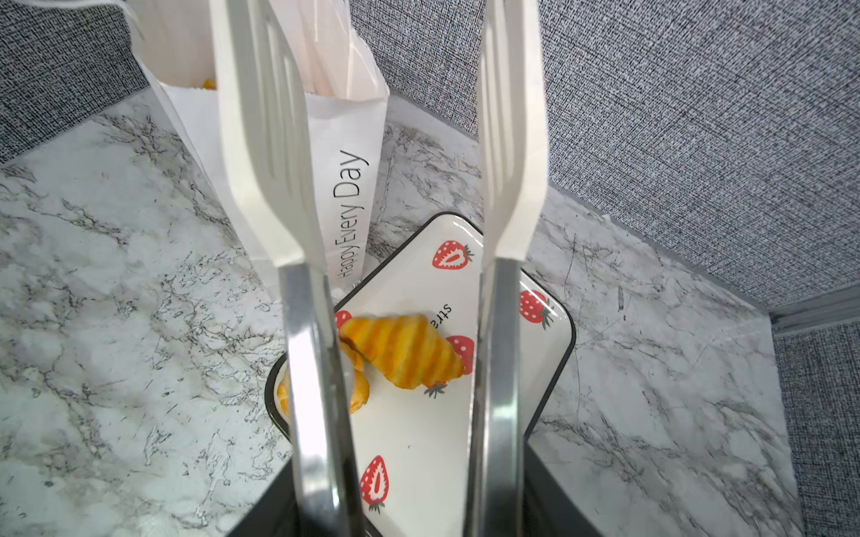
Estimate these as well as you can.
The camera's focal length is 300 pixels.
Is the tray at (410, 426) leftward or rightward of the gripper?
Left.
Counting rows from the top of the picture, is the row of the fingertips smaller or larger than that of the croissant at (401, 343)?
Larger.
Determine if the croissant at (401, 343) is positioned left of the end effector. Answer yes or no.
Yes.
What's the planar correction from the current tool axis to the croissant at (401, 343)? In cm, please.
2.7cm to the left; 14.2cm down.
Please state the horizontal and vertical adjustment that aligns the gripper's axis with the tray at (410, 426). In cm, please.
1.7cm to the left; 22.7cm down.
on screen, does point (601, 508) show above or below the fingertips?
Below.
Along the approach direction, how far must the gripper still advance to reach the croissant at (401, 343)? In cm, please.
20.3cm.
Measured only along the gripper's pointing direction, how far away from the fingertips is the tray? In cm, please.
16.9cm.
